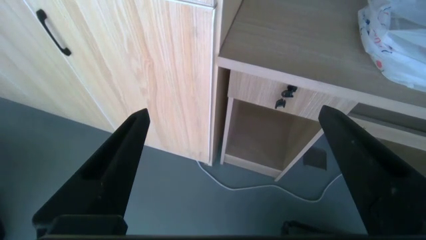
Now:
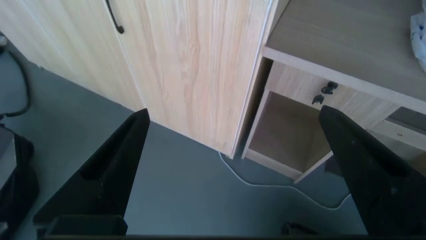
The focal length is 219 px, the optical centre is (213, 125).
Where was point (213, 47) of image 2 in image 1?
[166, 62]
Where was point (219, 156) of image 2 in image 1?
[198, 164]
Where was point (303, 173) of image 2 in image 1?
[282, 170]
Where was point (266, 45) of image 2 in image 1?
[219, 55]
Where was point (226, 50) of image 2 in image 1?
[180, 64]
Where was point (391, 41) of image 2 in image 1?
[342, 37]
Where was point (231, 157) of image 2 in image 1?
[209, 164]
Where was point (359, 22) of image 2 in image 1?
[310, 20]
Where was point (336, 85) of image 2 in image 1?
[295, 88]
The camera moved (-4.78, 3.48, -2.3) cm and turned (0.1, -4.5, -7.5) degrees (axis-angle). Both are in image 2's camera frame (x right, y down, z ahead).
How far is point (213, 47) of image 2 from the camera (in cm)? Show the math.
Same point in image 1: (166, 62)
Lens distortion: small
Corrected for the turn = (166, 62) rotated by (-0.1, 4.5, 7.5) degrees = (192, 59)
Shift in x = 192 - 213 = -21 px
Pixels from centre = 192 - 213 = -21 px
Depth = (focal length * move right - pixels from centre * move ahead) / shift = (219 * (-4.78) - (-21) * (-2.3)) / (-21) = (-1046.82 - 48.3) / (-21) = -1095.12 / (-21) = 52.1 cm
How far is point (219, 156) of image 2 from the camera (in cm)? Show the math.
Same point in image 1: (198, 164)
Lens distortion: small
Corrected for the turn = (198, 164) rotated by (-0.1, 4.5, 7.5) degrees = (210, 163)
Shift in x = 210 - 219 = -9 px, too small to triangulate
Depth: about 107.0 cm
